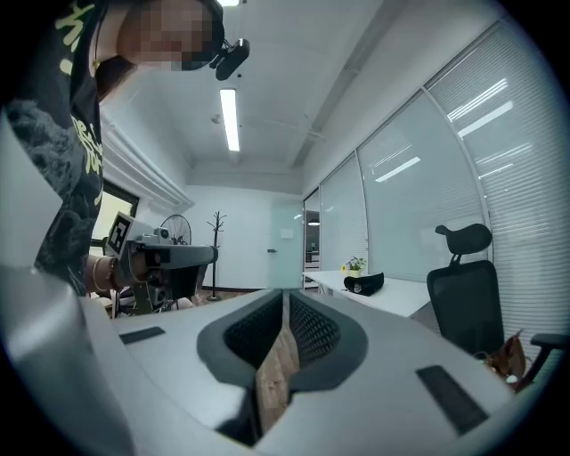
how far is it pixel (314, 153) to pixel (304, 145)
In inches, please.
15.4
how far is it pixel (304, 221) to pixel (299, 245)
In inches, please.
24.8
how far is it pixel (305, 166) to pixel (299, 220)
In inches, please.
58.5
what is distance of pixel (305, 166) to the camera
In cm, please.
343.6
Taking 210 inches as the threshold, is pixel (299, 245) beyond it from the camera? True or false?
false
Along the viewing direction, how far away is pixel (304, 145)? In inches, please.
119.1
